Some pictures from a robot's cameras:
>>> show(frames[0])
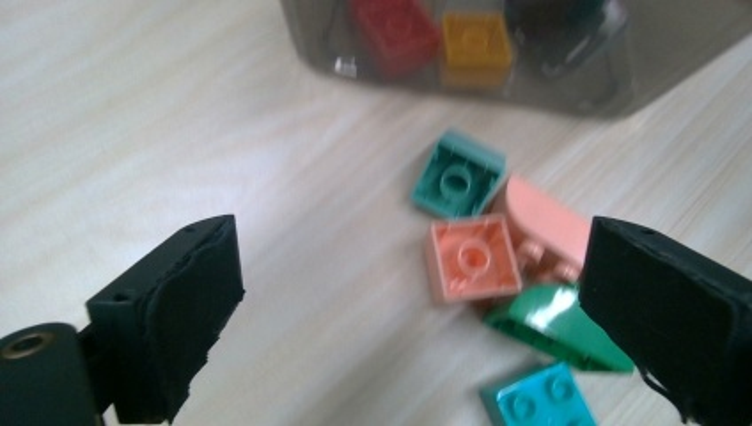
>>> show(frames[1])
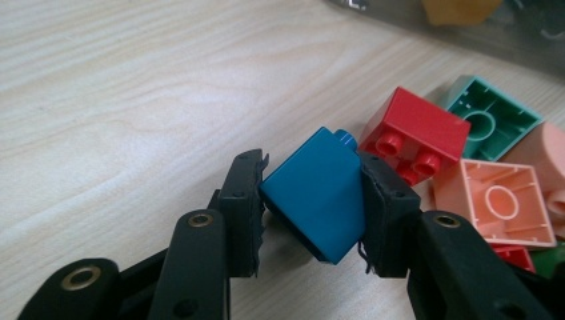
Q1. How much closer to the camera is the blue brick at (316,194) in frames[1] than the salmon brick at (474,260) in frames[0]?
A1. 7.3 cm

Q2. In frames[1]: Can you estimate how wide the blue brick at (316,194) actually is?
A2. 3.1 cm

